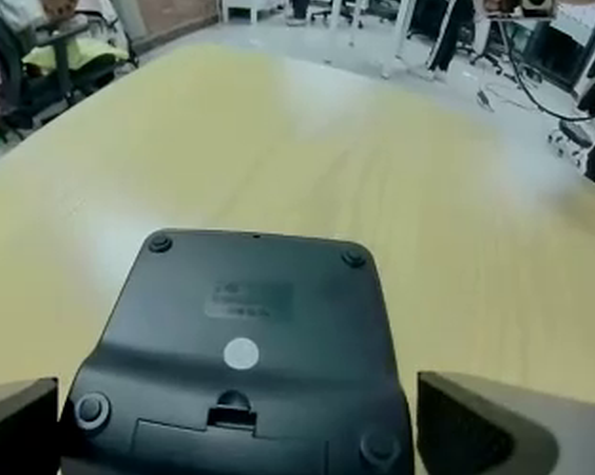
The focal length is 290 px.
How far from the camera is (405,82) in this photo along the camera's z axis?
7.116ft

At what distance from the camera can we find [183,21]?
2.473m

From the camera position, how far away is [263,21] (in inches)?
114.87

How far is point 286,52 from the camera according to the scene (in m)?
2.336

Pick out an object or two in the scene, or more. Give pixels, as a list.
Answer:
- calculator (238, 358)
- table (257, 151)

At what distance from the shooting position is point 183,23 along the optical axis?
2.487 m

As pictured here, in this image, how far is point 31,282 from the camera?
14.3 cm

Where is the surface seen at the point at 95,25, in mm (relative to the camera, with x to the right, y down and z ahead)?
(-1258, -1414, 1322)

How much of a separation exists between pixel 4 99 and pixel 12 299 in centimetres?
182.5

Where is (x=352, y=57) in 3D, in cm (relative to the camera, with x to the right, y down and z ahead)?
(53.9, -161.0, 236.3)

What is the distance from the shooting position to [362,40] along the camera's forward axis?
2.694 meters

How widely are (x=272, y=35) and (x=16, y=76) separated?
2.454 metres

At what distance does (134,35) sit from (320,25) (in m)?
2.204

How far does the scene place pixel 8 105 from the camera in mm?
1017

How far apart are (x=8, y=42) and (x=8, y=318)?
175.6cm
